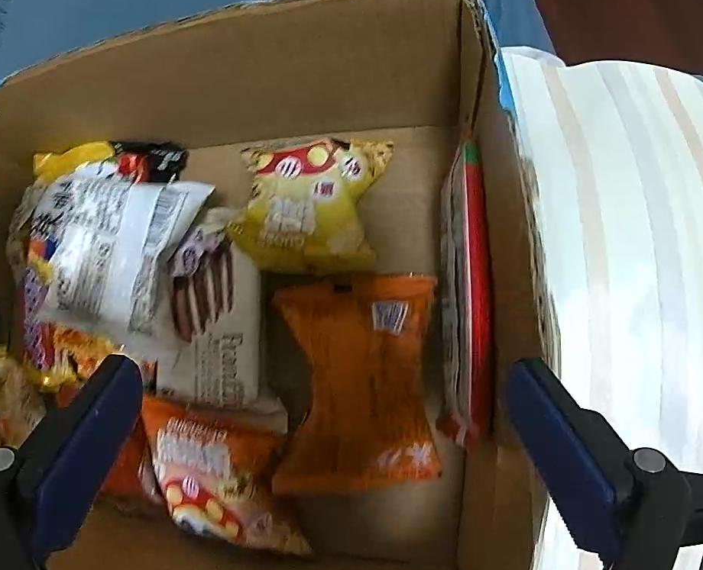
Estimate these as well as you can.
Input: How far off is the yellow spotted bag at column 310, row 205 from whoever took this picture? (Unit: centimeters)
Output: 21.7 centimeters
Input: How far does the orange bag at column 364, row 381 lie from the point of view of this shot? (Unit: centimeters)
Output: 21.5 centimeters
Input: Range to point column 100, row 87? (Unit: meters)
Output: 0.212 meters
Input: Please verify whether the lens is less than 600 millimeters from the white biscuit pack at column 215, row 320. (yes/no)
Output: yes
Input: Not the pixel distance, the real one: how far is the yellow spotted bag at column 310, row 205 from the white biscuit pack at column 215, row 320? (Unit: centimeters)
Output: 7.7 centimeters
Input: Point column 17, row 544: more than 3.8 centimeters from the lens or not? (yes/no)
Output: yes
